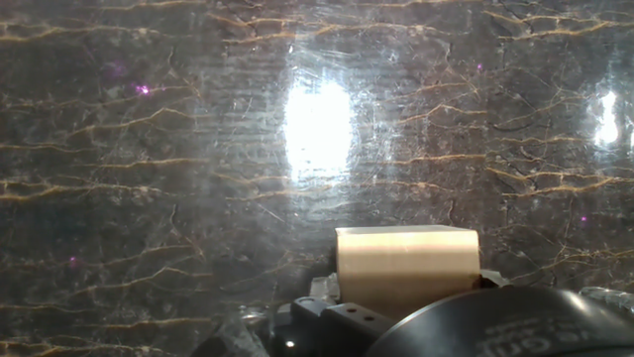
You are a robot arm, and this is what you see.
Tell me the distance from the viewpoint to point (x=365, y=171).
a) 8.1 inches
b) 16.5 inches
b

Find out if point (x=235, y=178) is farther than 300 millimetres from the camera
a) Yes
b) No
a

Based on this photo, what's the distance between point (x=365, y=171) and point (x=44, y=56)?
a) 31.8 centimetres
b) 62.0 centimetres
a

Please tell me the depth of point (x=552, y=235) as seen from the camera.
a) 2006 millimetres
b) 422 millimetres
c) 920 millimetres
b

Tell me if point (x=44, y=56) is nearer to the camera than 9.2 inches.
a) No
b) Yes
a

